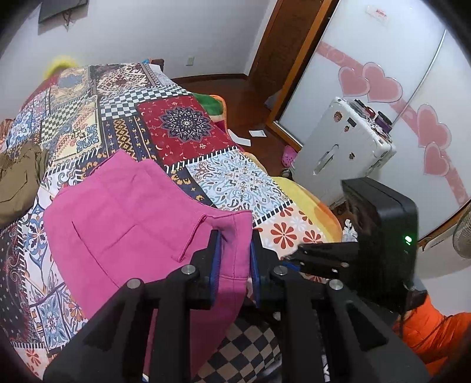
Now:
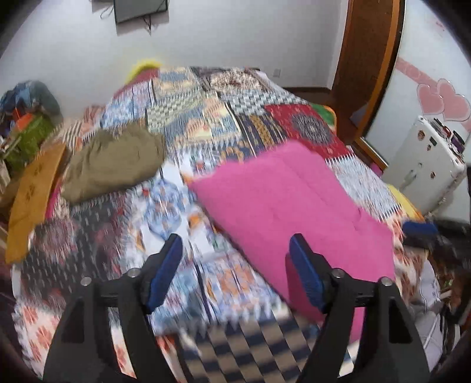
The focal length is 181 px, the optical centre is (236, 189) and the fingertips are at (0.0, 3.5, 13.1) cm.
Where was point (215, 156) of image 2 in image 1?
[77, 173]
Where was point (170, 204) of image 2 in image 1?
[42, 231]
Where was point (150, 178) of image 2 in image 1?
[33, 203]
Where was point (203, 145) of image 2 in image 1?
[68, 163]
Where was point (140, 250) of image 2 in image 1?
[28, 278]
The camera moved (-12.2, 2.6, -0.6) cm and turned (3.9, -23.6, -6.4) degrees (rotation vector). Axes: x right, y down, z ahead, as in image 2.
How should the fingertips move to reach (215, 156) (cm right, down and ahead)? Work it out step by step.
Same point in image 1: (77, 173)
Lens distortion: too large to triangulate
Depth by eye ≈ 32.1 cm
Right of the camera ≈ -3.6 cm
Down from the camera ≈ -6.1 cm
From the fingertips = (right, down, depth) - fingertips = (-3.6, -6.1, 32.1) - (0.0, 3.5, 13.1) = (-3.6, -9.6, 19.0) cm
Between the fingers? no
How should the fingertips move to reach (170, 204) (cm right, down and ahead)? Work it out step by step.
Same point in image 1: (42, 231)
Lens distortion: too large to triangulate
Depth by eye ≈ 25.3 cm
Right of the camera ≈ -9.7 cm
Down from the camera ≈ 2.1 cm
From the fingertips = (right, down, depth) - fingertips = (-9.7, 2.1, 25.3) - (0.0, 3.5, 13.1) = (-9.7, -1.4, 12.2) cm
Between the fingers? no
